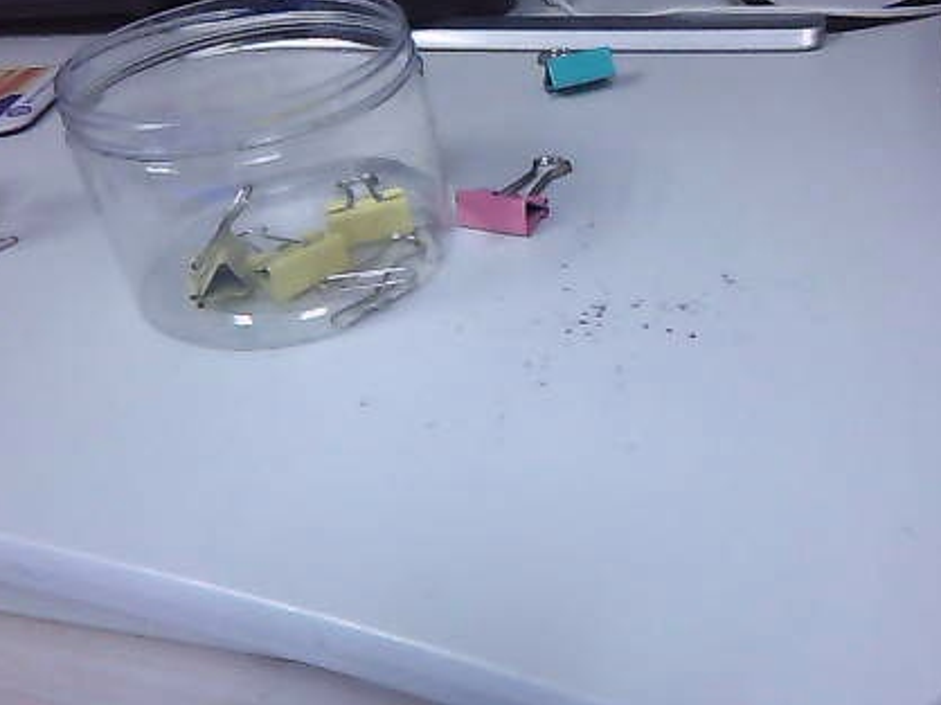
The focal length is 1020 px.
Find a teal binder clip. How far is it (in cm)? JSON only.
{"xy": [579, 66], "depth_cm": 39.9}
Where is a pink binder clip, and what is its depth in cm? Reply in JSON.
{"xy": [505, 206], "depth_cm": 31.9}
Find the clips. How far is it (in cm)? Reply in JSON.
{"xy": [316, 255], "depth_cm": 27.7}
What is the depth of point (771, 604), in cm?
19.9
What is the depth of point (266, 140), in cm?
25.1
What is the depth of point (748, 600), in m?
0.200
